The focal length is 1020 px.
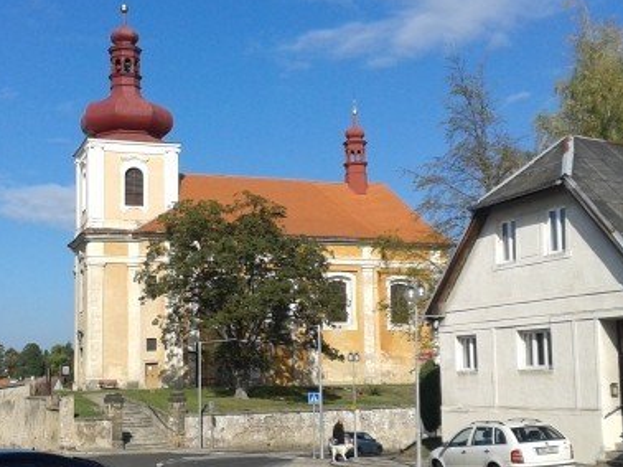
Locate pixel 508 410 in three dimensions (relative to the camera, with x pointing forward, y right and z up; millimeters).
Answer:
(29666, 5711, -5125)

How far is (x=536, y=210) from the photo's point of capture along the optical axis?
28.7 m

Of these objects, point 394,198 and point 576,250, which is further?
point 394,198

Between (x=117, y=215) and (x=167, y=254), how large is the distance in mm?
10111

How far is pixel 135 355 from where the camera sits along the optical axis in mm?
64076

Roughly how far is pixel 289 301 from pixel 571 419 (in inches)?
1158

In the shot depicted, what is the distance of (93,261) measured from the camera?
64.1 meters

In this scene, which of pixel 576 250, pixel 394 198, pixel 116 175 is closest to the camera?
pixel 576 250

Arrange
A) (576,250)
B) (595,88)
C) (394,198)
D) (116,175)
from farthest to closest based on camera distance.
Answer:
1. (394,198)
2. (116,175)
3. (595,88)
4. (576,250)

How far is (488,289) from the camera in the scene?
3060 centimetres

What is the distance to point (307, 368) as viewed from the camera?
64.8 meters

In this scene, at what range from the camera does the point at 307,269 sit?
185ft

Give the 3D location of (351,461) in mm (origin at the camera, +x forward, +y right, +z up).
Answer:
(34185, 1366, -7687)

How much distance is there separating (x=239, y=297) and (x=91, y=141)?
1762 cm

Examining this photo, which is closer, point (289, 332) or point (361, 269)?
point (289, 332)

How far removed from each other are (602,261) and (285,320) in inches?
1265

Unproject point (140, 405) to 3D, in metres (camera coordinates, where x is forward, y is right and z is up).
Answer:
(52.91, -8.99, -9.03)

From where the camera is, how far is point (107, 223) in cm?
6527

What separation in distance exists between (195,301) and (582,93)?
79.8 feet

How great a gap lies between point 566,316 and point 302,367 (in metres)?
38.5

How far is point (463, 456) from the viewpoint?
896 inches

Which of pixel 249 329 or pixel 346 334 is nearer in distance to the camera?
pixel 249 329

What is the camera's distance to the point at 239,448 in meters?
50.6
